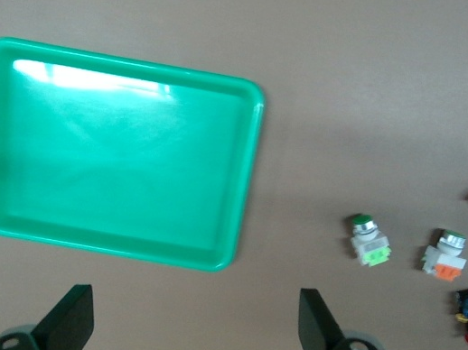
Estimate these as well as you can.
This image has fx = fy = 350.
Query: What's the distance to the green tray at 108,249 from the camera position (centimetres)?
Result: 46.5 cm
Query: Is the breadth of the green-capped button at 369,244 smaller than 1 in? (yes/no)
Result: no
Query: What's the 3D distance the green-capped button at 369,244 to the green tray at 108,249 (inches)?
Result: 13.5 in
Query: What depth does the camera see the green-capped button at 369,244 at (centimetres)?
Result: 45.8 cm
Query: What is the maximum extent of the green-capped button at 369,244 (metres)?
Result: 0.069 m
